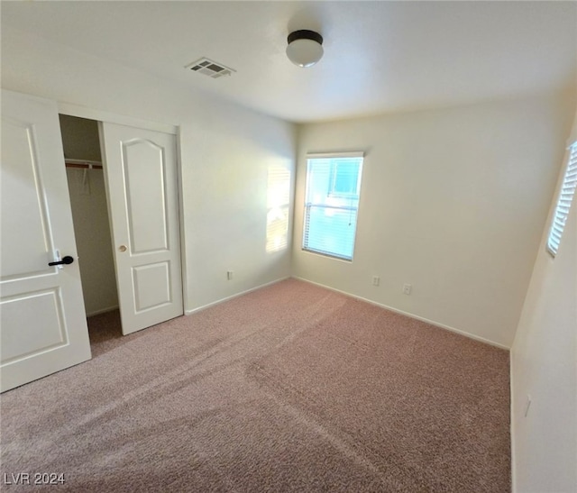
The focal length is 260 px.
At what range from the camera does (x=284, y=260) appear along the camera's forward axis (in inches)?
170

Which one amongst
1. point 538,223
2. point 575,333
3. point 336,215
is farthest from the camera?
point 336,215

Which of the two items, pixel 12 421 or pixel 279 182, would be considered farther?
pixel 279 182

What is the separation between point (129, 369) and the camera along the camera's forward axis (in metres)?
2.15

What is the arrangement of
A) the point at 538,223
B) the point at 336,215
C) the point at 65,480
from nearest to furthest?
the point at 65,480 < the point at 538,223 < the point at 336,215

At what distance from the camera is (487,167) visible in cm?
260

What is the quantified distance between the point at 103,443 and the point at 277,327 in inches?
66.8

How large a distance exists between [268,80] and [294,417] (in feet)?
8.89

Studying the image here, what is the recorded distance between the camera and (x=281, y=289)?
13.0 ft

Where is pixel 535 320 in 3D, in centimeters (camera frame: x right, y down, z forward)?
(182, 54, 189)

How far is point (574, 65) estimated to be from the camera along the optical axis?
174 centimetres

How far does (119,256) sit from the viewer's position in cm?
243

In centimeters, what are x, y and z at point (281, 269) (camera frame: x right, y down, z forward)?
(-11, 38, 432)

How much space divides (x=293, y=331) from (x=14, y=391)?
2277mm

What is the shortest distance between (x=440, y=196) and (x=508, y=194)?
1.92 ft

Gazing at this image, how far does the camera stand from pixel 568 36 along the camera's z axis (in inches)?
55.9

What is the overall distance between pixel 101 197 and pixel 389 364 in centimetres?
350

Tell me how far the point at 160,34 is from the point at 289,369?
8.71 ft

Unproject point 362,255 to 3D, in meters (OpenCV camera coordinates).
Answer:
(1.05, 0.13, 3.60)

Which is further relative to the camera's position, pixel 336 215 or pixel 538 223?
pixel 336 215

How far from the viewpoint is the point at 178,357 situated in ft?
7.67

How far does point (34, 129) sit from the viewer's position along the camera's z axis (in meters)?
1.75

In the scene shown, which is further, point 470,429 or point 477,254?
point 477,254
